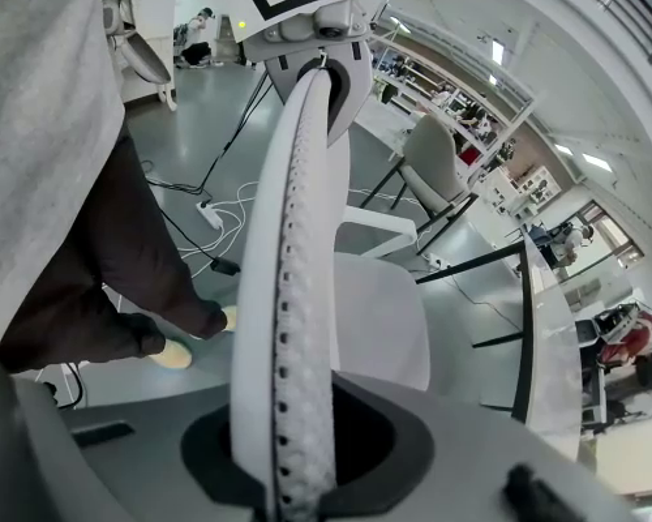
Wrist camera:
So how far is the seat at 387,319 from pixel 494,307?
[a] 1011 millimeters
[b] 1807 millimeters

b

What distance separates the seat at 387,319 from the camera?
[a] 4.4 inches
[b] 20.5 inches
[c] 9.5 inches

b

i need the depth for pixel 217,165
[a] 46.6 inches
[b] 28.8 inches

a

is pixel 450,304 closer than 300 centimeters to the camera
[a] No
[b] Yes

b

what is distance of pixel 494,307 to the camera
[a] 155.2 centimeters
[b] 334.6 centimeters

a

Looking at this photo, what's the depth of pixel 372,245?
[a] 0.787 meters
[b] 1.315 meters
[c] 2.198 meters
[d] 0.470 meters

b

